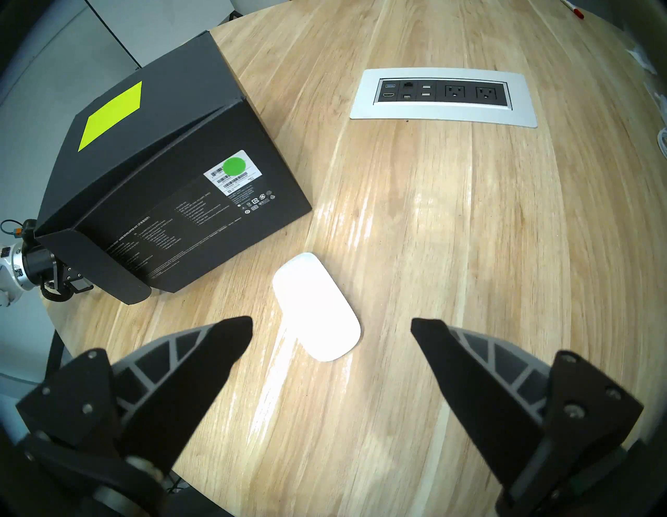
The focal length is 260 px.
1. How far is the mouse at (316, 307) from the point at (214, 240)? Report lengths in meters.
0.13m
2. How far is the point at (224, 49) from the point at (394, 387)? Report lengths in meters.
0.82m
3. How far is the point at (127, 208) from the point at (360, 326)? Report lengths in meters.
0.22m
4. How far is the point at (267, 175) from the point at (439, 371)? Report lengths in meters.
0.20m
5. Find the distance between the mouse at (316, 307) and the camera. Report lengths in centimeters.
25cm
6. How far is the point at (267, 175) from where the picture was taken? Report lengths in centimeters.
23cm
